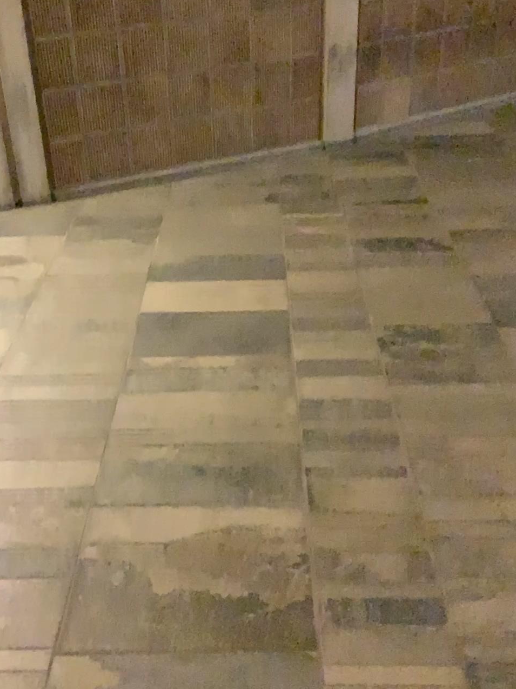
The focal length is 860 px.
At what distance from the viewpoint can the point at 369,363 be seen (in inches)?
119

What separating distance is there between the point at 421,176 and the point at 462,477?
8.62 feet

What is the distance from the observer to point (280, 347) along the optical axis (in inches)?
123

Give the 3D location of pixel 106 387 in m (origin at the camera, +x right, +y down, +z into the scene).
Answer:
(-0.52, 0.15, 2.92)

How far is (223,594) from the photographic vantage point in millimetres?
2088

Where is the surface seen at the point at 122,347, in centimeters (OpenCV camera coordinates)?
(-50, 1, 315)

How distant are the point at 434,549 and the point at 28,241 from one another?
261 centimetres

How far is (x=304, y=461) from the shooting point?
2.54 meters

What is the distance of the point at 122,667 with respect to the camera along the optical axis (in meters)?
1.90

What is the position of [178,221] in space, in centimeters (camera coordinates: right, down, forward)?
(-39, -61, 424)

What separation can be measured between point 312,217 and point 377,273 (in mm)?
716

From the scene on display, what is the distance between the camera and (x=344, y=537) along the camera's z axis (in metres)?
2.25

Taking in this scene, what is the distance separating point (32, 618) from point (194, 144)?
337 centimetres

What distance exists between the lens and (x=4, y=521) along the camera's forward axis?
233 cm

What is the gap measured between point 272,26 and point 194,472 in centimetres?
311

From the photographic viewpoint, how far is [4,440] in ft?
8.72

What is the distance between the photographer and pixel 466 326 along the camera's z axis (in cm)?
321

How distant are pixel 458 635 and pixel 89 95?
341cm
